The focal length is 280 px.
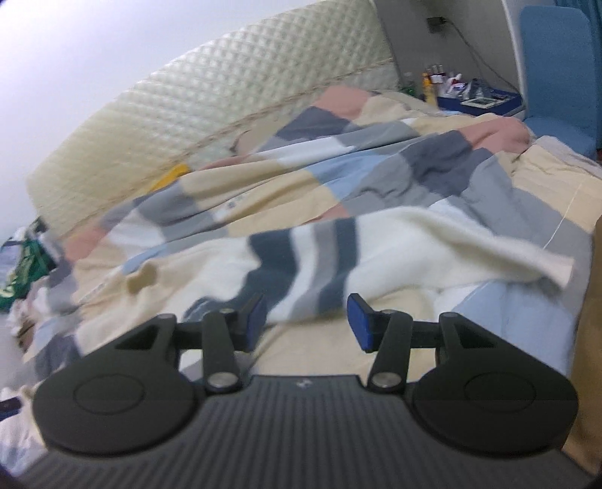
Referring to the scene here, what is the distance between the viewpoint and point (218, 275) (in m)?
0.48

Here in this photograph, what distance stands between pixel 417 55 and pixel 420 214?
1.19 m

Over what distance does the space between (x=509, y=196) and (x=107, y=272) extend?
101.0cm

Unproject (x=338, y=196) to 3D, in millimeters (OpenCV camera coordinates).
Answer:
(68, -74, 573)

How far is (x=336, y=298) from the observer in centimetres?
33.5

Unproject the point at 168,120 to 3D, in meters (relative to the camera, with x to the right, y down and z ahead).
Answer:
(-0.538, -0.438, 0.939)

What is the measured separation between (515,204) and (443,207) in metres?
0.13

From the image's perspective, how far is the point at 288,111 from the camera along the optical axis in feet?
3.40

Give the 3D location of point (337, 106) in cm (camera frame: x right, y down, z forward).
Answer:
(9.9, -39.6, 81.0)

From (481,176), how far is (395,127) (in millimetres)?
313

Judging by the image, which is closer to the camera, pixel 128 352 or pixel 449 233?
pixel 128 352

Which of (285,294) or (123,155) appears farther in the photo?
(123,155)

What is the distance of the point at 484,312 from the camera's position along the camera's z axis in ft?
0.83

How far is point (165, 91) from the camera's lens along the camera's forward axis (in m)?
0.89

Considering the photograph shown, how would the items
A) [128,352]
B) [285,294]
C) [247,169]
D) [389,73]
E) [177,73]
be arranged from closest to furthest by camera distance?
[128,352], [285,294], [247,169], [177,73], [389,73]

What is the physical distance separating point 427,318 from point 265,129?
0.92 meters

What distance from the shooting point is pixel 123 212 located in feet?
2.31

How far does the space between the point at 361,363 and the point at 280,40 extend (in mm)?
1102

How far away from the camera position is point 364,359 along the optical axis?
284 millimetres

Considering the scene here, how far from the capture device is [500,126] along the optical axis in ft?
1.62

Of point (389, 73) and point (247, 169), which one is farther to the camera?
point (389, 73)

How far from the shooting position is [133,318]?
0.44m

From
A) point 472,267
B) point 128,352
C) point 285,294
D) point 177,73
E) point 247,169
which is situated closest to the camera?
point 128,352
